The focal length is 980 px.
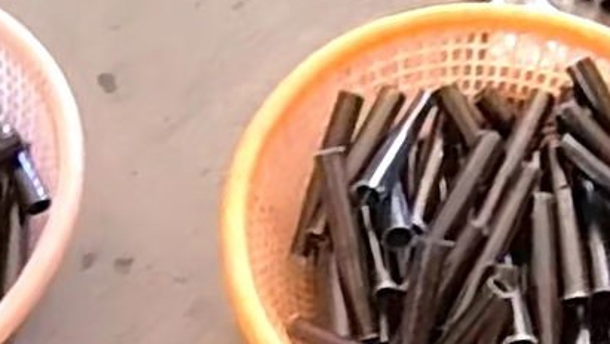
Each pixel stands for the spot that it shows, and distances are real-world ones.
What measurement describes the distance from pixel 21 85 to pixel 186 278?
211 millimetres

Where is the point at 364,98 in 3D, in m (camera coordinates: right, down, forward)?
(0.050, -0.061, 0.827)

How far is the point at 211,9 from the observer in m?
0.980

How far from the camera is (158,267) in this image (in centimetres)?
82.7

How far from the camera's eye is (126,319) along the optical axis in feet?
2.633

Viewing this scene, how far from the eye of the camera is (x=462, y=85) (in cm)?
85.6

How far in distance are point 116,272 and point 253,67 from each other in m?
0.246

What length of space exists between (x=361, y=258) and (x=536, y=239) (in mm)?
137

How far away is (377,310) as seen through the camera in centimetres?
75.1

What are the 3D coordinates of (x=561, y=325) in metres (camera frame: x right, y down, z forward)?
(0.194, 0.116, 0.730)

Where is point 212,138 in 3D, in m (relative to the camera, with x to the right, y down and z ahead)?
(-0.084, -0.030, 0.908)

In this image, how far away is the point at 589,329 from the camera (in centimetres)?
74.1

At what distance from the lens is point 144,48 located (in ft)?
3.149

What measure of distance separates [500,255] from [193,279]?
254 mm

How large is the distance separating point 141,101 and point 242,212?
0.247 metres

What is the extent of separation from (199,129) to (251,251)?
0.217 metres

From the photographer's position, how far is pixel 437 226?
2.491ft

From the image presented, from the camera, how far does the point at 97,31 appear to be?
0.970 m
